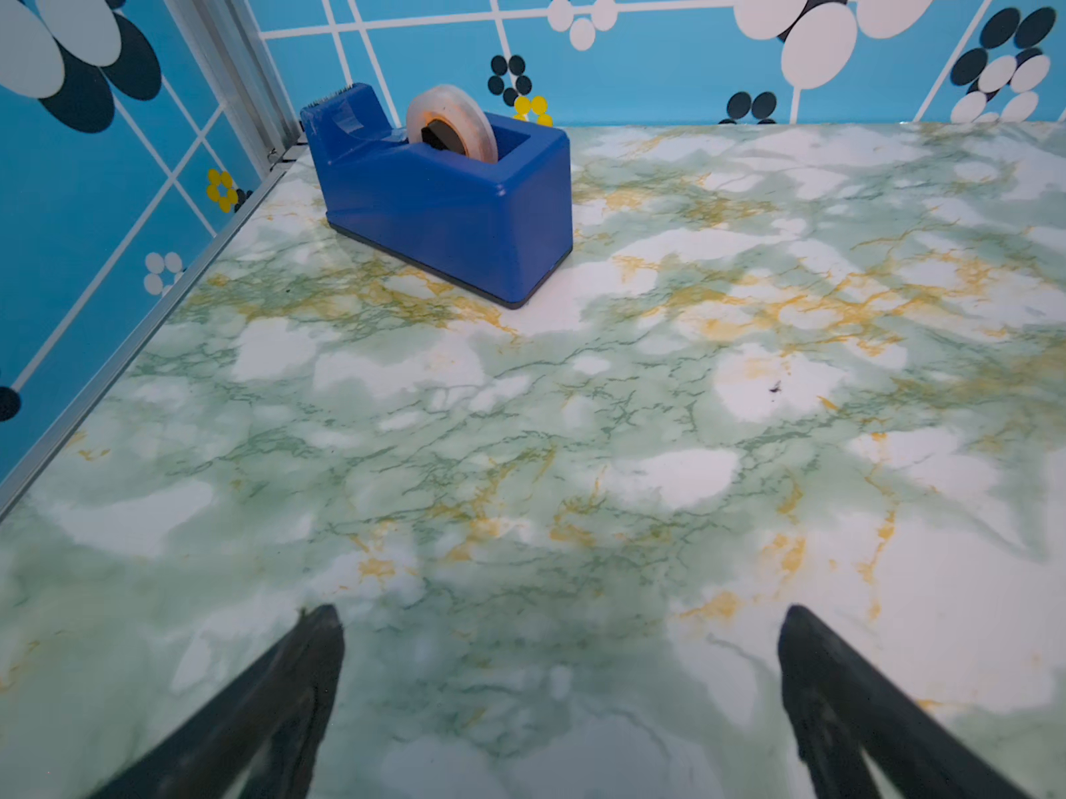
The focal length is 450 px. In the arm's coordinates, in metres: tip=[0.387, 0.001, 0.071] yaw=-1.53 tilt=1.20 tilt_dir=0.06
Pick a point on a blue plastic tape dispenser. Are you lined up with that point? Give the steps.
Blue plastic tape dispenser: at (446, 200)
Spot straight below the gripper: (559, 691)
Error right in the image ≈ -0.055 m
Error up in the image ≈ 0.192 m
Image right, in the arm's axes = (cos(yaw), sin(yaw)) = (cos(-1.53), sin(-1.53)) = (0.041, -0.999)
Image up, in the arm's axes = (-sin(yaw), cos(yaw)) = (0.999, 0.041)
Move = error right × image right + error up × image up = -0.055 × (0.041, -0.999) + 0.192 × (0.999, 0.041) = (0.190, 0.063) m
Goal = tip + move = (0.387, 0.001) + (0.190, 0.063) = (0.577, 0.064) m
Length of the move = √(0.190² + 0.063²) = 0.200 m
Lined up (within 0.02 m)? 0.200 ≥ 0.02, so no
